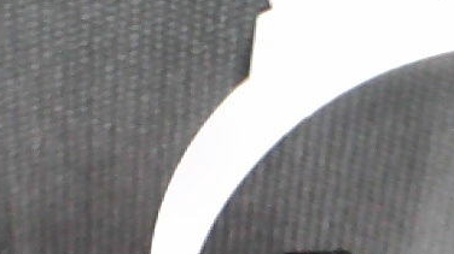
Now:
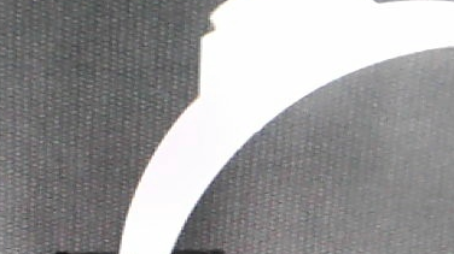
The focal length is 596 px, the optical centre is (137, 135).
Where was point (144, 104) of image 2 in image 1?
[198, 46]
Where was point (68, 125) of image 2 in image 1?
[77, 82]
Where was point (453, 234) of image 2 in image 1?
out of view
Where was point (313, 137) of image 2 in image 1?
out of view
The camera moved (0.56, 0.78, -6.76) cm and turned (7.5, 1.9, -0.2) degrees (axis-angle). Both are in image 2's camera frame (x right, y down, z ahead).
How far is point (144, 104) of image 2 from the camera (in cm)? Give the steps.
Same point in image 1: (198, 46)
Lens distortion: small
Without the rotation = (198, 46) rotated by (-7.5, -1.9, 0.2) degrees = (178, 125)
Parallax in x = 178 - 144 = 34 px
Pixels from centre = 178 - 137 = 41 px
Depth = (focal length * move right - pixels from centre * move ahead) / parallax = (596 * 0.56 - 41 * (-6.76)) / 34 = (333.76 - (-277.16)) / 34 = 610.92 / 34 = 18.0 cm
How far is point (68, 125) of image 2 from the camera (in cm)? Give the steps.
Same point in image 1: (77, 82)
Lens distortion: small
Without the rotation = (77, 82) rotated by (-7.5, -1.9, 0.2) degrees = (57, 160)
Parallax in y = 160 - 125 = 35 px
Pixels from centre = 160 - 135 = 25 px
Depth = (focal length * move down - pixels from centre * move ahead) / parallax = (596 * 0.78 - 25 * (-6.76)) / 35 = (464.88 - (-169)) / 35 = 633.88 / 35 = 18.1 cm
